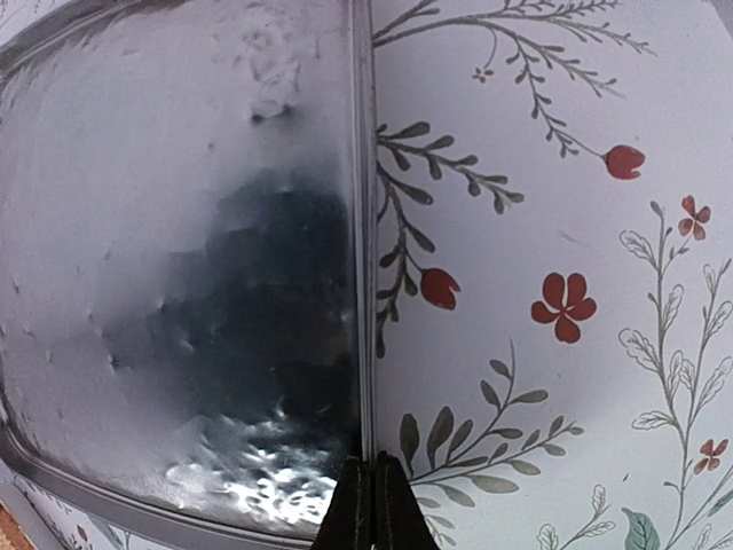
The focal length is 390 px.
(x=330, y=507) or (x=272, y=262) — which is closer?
(x=330, y=507)

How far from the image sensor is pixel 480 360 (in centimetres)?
9.0

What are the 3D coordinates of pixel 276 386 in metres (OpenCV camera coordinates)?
(-0.023, 0.029, 0.094)

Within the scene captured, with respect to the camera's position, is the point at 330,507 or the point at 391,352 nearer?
the point at 330,507

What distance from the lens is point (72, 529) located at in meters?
0.118

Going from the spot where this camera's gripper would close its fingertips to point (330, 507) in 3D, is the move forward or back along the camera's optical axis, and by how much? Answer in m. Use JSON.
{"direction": "back", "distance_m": 0.025}

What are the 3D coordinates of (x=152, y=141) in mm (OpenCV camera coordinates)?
(-59, -36, 92)

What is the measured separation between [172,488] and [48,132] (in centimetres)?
12.7

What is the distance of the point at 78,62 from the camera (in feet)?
0.308

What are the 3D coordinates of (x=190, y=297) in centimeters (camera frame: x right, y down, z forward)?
(-4.6, 0.6, 9.4)

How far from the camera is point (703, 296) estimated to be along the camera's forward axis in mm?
80

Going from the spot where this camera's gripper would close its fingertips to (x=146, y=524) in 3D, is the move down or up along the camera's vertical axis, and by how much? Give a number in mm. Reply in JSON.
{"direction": "down", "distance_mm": 39}

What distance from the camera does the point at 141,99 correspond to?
9.1 centimetres

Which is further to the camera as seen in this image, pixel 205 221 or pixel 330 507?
pixel 205 221

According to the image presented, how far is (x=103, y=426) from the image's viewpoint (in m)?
0.104

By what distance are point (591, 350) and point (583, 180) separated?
1.65 inches

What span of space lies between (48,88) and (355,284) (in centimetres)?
13.1

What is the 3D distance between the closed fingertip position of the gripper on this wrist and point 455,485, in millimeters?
23

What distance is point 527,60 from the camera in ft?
0.268

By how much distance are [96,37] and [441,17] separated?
0.110 m

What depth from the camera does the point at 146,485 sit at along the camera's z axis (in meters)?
0.104

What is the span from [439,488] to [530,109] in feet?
0.330

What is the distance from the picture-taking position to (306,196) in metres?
0.089

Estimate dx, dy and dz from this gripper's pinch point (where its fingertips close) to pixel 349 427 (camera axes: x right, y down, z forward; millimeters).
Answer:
(-6, -13, -1)

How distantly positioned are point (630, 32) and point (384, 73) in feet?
0.233
